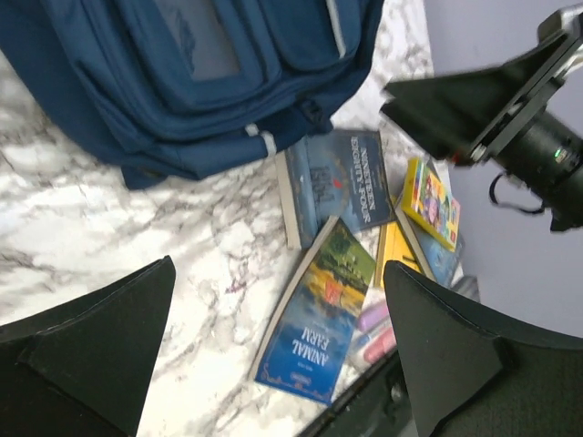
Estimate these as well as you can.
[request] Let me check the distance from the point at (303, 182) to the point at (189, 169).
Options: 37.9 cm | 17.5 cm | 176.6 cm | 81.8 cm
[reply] 17.5 cm
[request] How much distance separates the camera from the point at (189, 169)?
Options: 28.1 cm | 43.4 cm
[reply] 28.1 cm
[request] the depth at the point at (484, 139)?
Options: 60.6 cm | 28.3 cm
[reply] 28.3 cm
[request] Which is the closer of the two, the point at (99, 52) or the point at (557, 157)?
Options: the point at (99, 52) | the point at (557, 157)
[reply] the point at (99, 52)
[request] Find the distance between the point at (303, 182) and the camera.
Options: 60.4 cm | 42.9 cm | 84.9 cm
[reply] 42.9 cm
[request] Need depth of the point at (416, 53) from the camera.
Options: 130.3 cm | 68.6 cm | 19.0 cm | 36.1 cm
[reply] 68.6 cm
